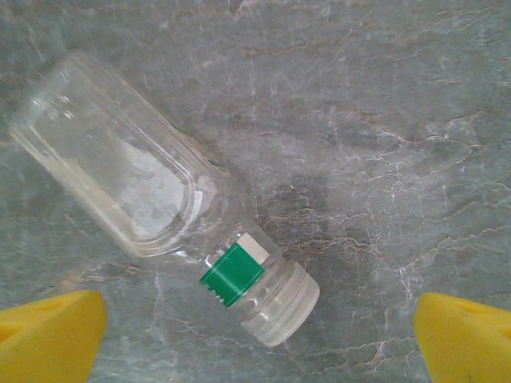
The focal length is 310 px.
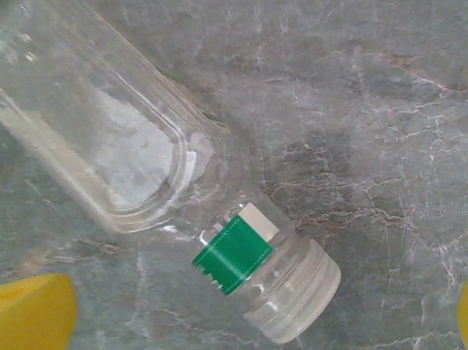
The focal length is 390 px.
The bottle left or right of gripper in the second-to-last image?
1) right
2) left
2
